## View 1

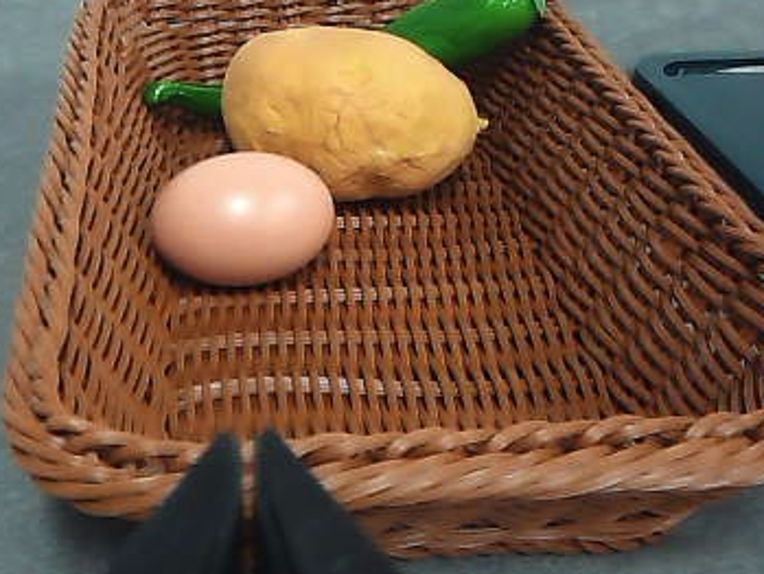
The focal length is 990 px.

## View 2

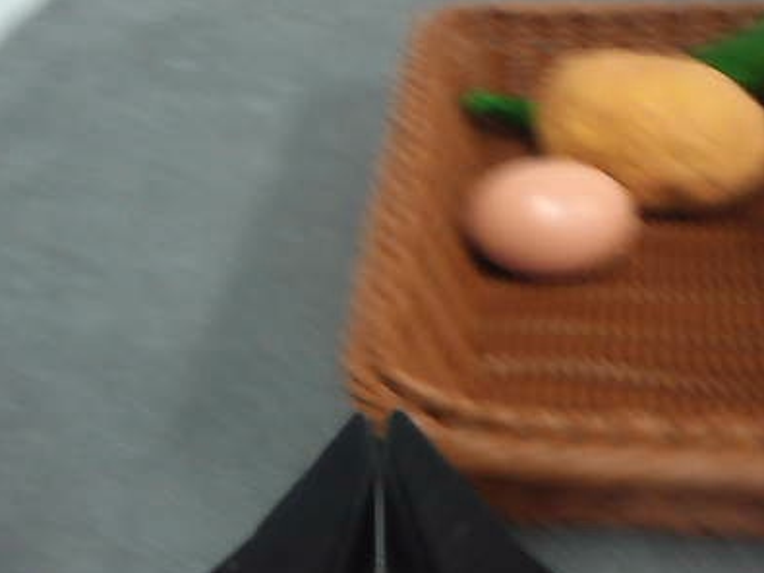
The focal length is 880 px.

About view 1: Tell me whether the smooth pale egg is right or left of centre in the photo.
Left.

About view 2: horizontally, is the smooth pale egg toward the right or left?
Right.

